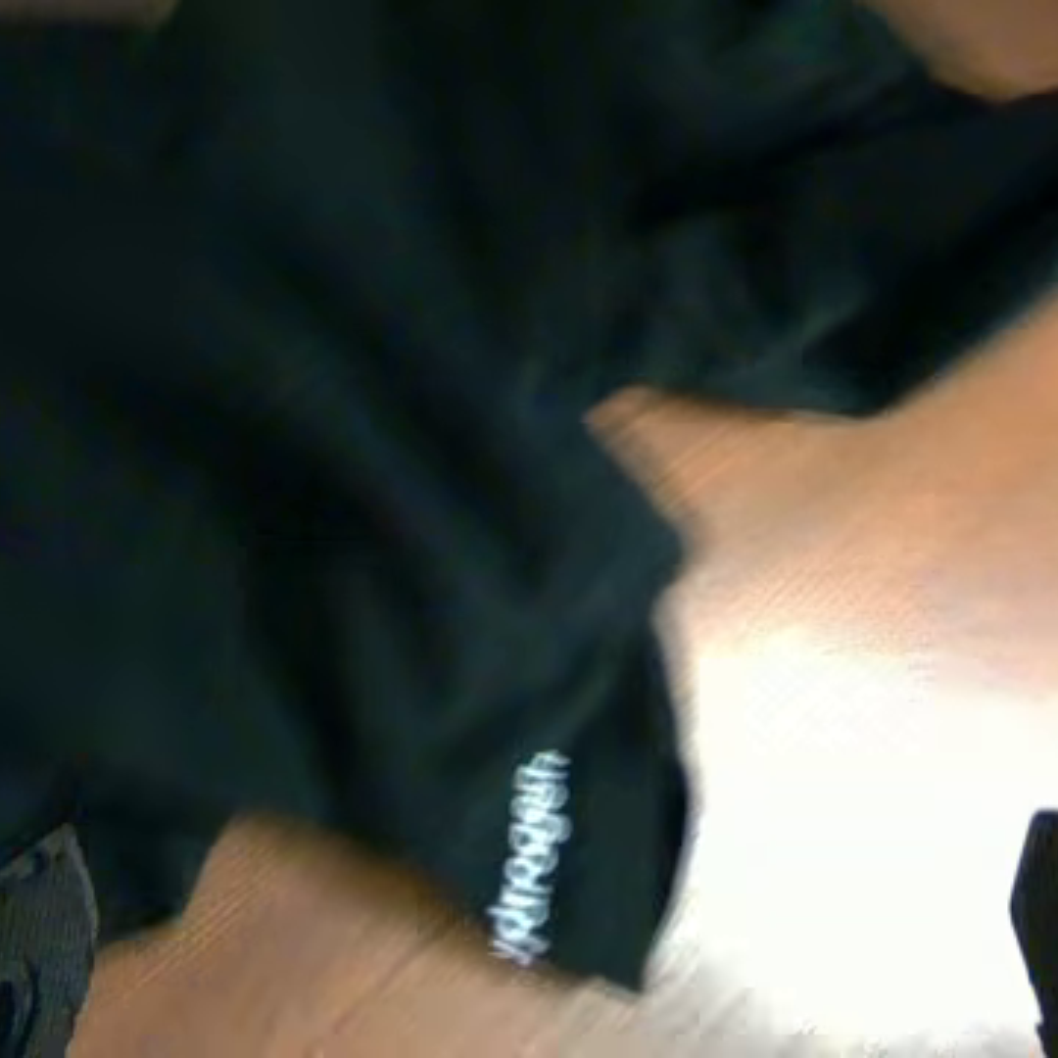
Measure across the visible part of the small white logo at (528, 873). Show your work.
True size ≈ 4.7 cm
Edge pixels: (512, 960), (551, 752)
Size in pixels = √((551 - 512)² + (960 - 752)²) = 212 px
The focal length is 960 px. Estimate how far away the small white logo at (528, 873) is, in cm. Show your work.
Depth = focal length × true size / size in pixels = 960 × 4.7 / 212 = 21.3 cm
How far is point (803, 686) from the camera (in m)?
0.280
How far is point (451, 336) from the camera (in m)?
0.224
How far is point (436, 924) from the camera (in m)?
0.214
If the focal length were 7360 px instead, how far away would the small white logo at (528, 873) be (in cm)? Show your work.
Depth = focal length × true size / size in pixels = 7360 × 4.7 / 212 = 163.2 cm
